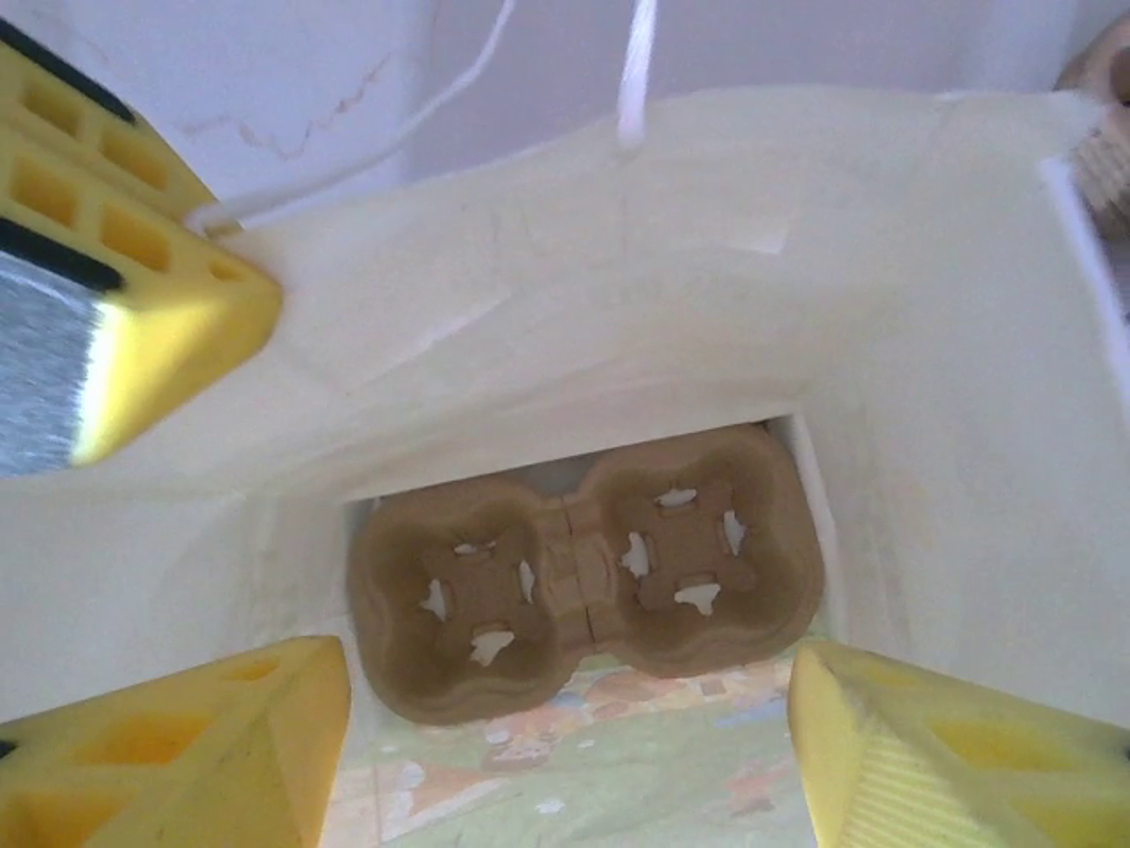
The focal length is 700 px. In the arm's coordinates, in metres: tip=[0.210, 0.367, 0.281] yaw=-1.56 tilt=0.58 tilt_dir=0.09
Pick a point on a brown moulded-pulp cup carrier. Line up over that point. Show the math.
Brown moulded-pulp cup carrier: at (680, 566)
Going straight down, the gripper lands at: (593, 551)
Offset right in the picture: about 0.043 m
Offset up in the picture: about -0.009 m
Picture right, in the arm's axes = (cos(yaw), sin(yaw)) = (cos(-1.56), sin(-1.56)) = (0.011, -1.000)
Picture up, in the arm's axes = (-sin(yaw), cos(yaw)) = (1.000, 0.011)
Move = offset right * picture right + offset up * picture up = 0.043 * (0.011, -1.000) + (-0.009) * (1.000, 0.011) = (-0.009, -0.043) m
New position = tip + move = (0.210, 0.367) + (-0.009, -0.043) = (0.201, 0.324) m
Distance to move = sqrt((-0.009)^2 + (-0.043)^2) = 0.044 m
Lined up before the move (within 0.02 m)? 0.044 >= 0.02, so no
